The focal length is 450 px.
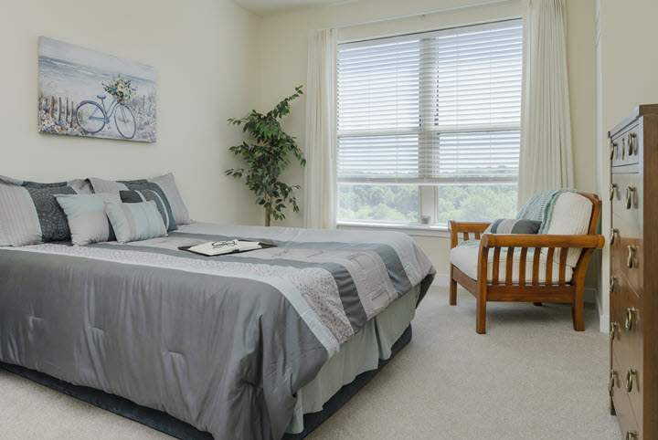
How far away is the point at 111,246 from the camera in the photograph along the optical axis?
7.79 ft

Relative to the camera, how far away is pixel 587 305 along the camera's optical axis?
3625 mm

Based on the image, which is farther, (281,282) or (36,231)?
(36,231)

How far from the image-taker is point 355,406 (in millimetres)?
1941

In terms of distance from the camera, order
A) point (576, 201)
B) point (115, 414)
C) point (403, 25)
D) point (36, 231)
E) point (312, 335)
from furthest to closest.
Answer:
point (403, 25) > point (576, 201) > point (36, 231) > point (115, 414) > point (312, 335)

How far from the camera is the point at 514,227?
3119mm

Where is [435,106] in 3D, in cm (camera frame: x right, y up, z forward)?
(100, 107, 420)

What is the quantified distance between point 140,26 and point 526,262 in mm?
3386

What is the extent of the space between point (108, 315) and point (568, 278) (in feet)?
9.07

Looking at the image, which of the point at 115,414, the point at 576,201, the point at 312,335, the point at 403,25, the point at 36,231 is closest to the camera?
the point at 312,335

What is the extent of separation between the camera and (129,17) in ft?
11.1

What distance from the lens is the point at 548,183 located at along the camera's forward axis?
144 inches

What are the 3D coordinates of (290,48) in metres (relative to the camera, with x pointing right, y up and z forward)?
(-0.42, 1.84, 4.77)

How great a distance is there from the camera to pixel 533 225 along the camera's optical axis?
10.3 ft

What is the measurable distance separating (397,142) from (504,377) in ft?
8.68

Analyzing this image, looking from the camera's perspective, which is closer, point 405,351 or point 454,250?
point 405,351

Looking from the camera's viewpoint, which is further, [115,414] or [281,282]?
[115,414]

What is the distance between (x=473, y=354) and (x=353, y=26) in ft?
11.0

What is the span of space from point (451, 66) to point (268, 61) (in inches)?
78.8

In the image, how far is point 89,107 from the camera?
10.1ft

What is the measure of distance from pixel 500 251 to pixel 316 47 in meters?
2.80

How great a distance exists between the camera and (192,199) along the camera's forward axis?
409 centimetres

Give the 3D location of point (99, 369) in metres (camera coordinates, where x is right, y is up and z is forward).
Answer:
(-0.91, -0.59, 1.77)
